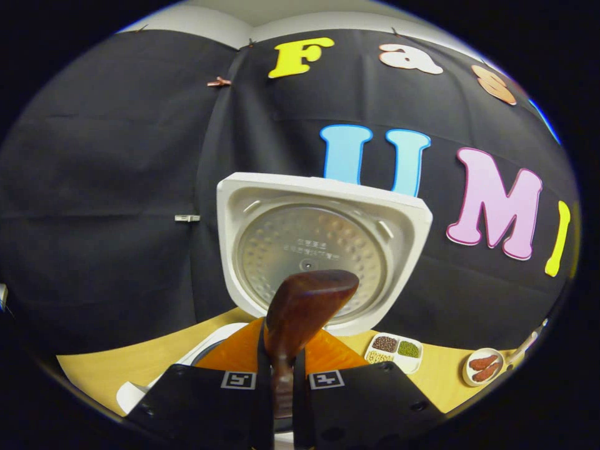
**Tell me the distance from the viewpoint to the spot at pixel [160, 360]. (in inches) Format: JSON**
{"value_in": 8.9}

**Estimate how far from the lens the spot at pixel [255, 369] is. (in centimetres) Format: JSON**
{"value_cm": 6.8}

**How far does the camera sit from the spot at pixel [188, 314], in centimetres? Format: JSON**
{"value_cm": 77.1}

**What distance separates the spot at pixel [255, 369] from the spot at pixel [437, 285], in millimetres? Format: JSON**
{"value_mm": 600}

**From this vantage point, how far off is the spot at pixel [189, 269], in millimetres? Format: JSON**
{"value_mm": 756}

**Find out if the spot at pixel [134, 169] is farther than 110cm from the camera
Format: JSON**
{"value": false}

